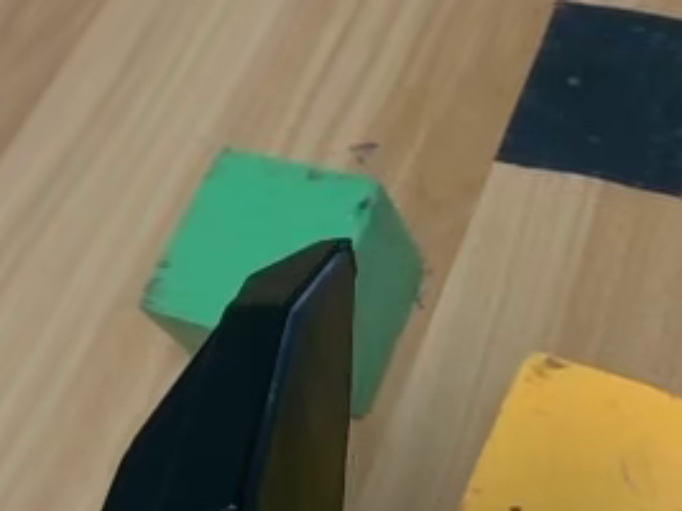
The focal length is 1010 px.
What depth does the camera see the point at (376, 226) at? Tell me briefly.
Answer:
The point at (376, 226) sits 21.8 centimetres from the camera.
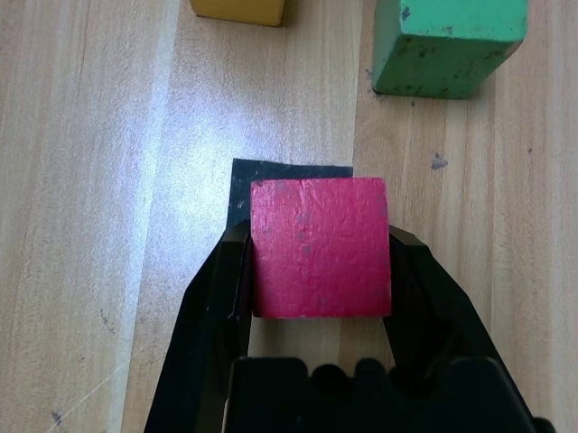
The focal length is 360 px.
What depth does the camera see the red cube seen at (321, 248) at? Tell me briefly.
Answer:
The red cube seen at (321, 248) sits 10.9 centimetres from the camera.
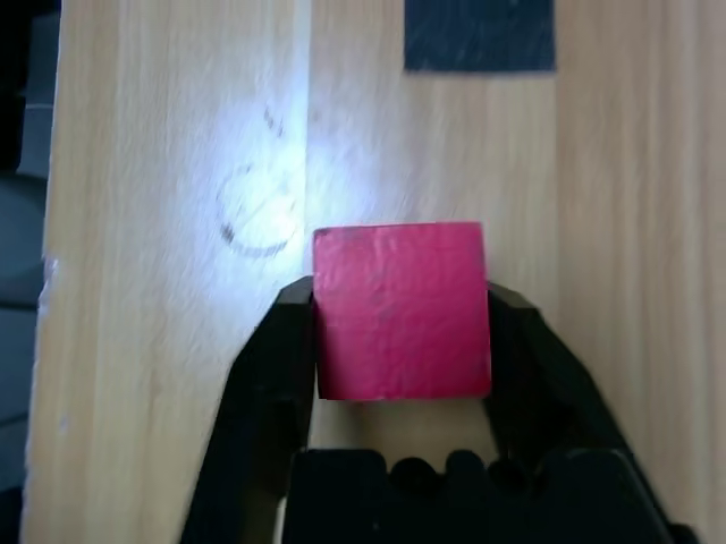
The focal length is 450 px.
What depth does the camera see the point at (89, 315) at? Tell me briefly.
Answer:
The point at (89, 315) sits 14.7 centimetres from the camera.
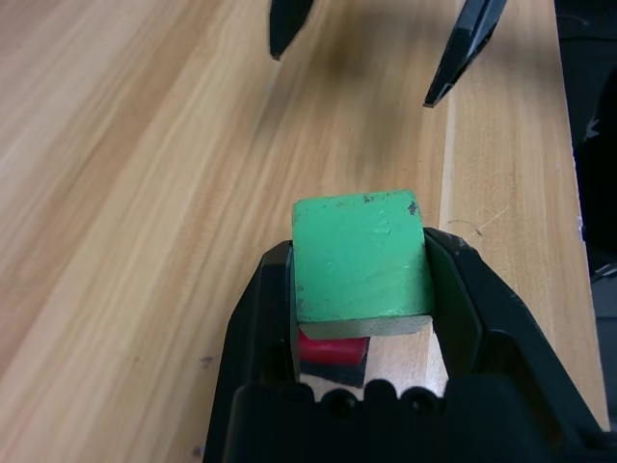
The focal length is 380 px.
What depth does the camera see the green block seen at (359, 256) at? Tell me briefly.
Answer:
The green block seen at (359, 256) sits 12.2 centimetres from the camera.
